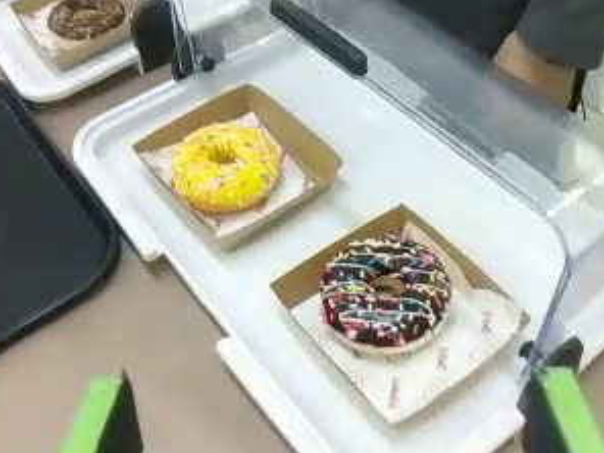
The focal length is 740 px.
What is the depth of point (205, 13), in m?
0.65
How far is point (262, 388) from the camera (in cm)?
47.4
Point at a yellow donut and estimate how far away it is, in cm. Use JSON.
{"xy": [227, 164], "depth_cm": 62.6}
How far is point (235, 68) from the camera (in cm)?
73.4
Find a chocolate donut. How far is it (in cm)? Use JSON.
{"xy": [386, 288], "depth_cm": 50.9}
